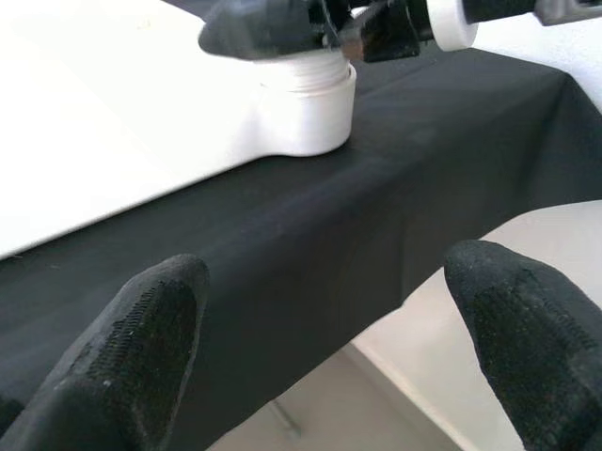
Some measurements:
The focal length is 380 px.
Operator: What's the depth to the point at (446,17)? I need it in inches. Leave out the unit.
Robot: 5.6
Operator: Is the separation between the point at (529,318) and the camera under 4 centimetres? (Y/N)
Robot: N
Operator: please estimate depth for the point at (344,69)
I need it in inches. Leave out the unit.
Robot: 7.3
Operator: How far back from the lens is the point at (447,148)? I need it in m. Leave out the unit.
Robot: 0.243
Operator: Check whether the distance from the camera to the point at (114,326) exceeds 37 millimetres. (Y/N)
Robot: Y
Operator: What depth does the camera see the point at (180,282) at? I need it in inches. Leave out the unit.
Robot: 3.3
